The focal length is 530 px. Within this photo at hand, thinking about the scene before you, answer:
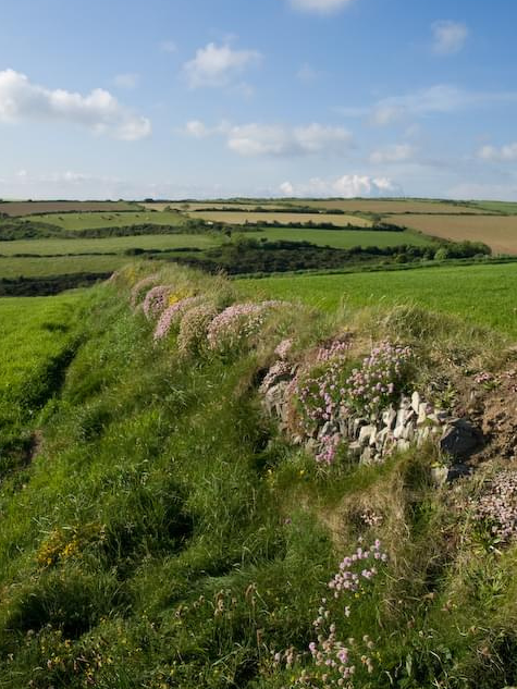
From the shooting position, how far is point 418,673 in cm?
392

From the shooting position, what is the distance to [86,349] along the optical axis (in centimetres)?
1755

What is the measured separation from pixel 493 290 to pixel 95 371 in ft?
59.0

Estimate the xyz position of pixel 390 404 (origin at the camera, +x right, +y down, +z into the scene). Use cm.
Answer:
(153, 69, 622)

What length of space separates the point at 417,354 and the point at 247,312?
4.42 meters

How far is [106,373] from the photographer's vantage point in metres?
13.3

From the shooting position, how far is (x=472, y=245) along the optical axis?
218ft

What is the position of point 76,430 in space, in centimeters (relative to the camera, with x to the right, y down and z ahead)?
(-343, 161, 1002)

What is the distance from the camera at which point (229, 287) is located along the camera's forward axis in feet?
45.5

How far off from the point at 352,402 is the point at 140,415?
4606 millimetres

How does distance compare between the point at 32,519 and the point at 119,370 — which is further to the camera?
the point at 119,370

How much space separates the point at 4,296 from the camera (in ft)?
193

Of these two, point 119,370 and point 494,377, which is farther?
point 119,370

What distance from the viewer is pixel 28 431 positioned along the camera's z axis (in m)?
11.6

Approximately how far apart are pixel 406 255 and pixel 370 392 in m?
63.0

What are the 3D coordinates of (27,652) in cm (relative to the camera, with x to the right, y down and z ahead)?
(-218, 290, 513)

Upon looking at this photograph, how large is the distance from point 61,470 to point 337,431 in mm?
4827

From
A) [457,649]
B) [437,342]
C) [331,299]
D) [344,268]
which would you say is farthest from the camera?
[344,268]

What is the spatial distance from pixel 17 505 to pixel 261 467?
3903mm

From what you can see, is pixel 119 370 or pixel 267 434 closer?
pixel 267 434

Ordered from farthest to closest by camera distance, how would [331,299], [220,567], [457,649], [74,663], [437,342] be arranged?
[331,299]
[437,342]
[220,567]
[74,663]
[457,649]

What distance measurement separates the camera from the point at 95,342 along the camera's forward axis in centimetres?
1796

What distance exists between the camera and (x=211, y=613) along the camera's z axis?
5.11 m
